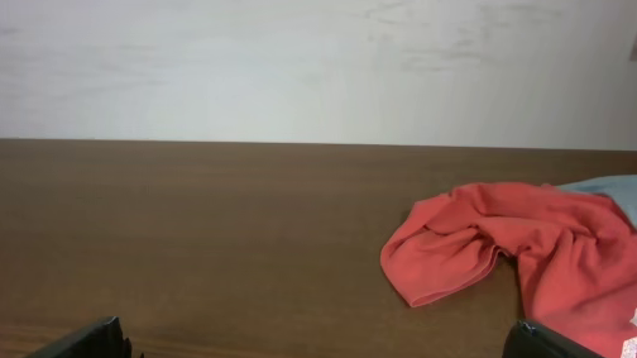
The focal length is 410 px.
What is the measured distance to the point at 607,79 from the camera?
0.553 meters

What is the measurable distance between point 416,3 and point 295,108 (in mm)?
218

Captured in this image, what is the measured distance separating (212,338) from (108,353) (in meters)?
0.239

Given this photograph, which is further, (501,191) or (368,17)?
(368,17)

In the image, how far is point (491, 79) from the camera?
1.865ft

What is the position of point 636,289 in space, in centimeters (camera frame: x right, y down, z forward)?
(23.2, 8.0, 29.7)

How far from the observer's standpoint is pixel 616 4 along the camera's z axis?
1.682 feet

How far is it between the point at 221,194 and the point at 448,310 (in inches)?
11.69

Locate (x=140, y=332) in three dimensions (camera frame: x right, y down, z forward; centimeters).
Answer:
(-13.9, 11.9, 31.4)

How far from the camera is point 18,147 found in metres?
0.651

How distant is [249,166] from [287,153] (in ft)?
0.205

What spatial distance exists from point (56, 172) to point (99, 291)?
0.296 metres

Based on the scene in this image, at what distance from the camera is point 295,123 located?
24.66 inches

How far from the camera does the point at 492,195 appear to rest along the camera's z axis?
0.414 m

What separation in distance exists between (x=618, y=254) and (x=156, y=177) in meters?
0.511

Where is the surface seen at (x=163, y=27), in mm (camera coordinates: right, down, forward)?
(-219, -214, 581)

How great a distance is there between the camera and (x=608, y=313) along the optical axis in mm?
285

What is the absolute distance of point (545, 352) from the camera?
79 millimetres

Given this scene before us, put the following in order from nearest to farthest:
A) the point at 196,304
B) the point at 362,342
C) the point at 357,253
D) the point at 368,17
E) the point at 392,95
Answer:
the point at 362,342
the point at 196,304
the point at 357,253
the point at 368,17
the point at 392,95

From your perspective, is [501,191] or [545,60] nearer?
[501,191]

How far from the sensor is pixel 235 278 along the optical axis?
36.5 centimetres

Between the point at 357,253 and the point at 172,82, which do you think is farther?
the point at 172,82

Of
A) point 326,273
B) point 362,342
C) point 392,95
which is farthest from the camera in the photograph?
point 392,95
